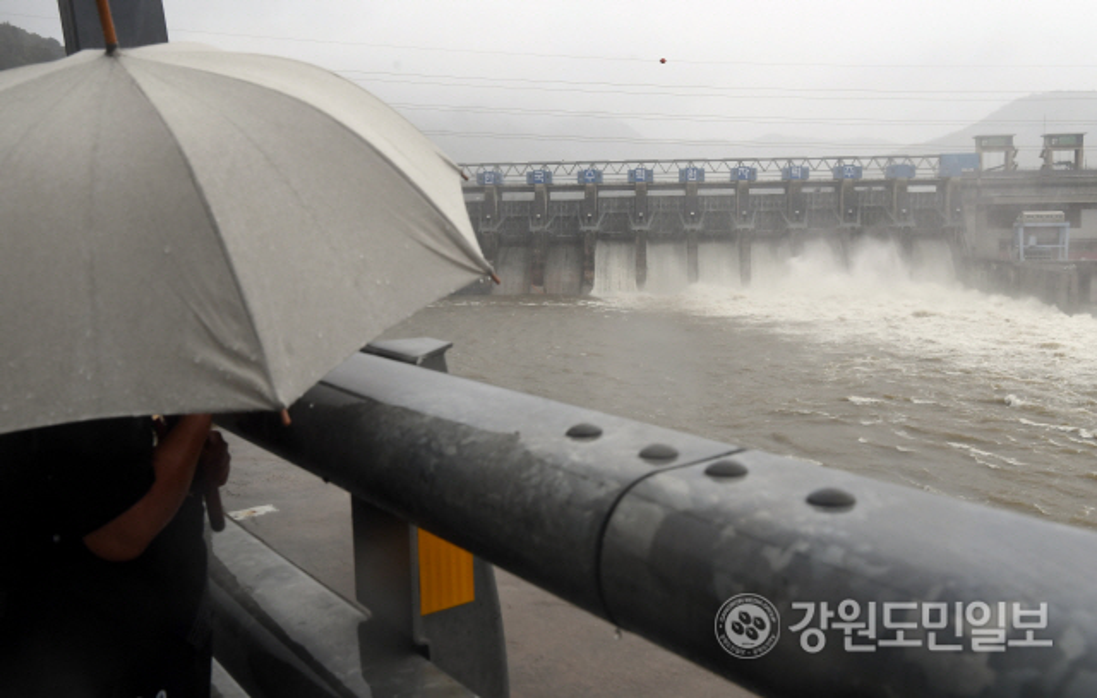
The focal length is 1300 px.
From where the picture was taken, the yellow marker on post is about 2.5 meters away.
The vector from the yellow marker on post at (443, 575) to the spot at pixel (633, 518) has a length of 1.0 meters.
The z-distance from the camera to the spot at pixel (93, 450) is 2.0 meters.
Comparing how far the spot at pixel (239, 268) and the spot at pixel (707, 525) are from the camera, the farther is the spot at pixel (239, 268).
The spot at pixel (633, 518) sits 1.5 meters from the camera.
